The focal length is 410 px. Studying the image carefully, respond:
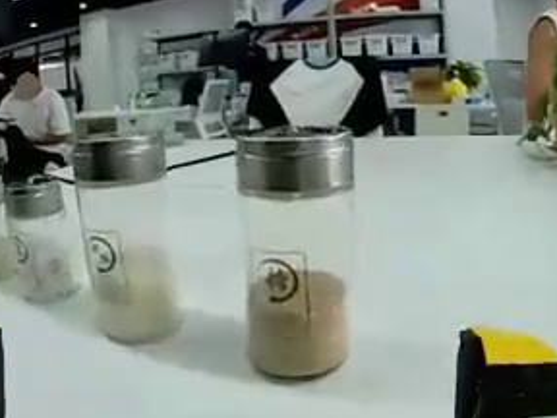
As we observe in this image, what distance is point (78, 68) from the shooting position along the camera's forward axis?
5.164 meters

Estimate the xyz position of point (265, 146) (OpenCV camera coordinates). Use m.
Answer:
(-0.005, -0.025, 0.163)

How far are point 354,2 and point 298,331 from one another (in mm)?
5237

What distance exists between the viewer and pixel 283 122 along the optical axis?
4.328ft

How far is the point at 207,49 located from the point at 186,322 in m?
4.018

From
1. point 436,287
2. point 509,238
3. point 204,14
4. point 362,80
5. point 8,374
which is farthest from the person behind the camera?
point 204,14

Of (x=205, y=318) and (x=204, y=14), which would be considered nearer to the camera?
(x=205, y=318)

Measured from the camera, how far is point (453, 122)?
254.2cm

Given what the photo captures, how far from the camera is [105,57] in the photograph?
515.2 centimetres

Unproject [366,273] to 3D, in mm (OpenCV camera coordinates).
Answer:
(68, 51, 310)

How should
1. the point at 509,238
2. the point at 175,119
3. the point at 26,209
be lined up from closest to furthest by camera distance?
the point at 26,209 < the point at 509,238 < the point at 175,119

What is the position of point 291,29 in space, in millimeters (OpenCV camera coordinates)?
(197, -2259, 4849)

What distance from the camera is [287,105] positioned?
132.5cm

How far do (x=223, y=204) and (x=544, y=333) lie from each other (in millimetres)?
404

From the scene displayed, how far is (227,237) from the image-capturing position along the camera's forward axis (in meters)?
0.399

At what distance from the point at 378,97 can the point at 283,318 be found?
117.8 centimetres

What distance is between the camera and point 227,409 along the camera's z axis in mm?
174

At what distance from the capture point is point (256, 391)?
0.612ft

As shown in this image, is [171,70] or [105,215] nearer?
[105,215]

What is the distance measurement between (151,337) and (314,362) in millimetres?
97

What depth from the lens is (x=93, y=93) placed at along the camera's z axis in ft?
17.232

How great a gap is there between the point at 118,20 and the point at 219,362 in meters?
6.226

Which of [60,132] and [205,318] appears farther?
[60,132]
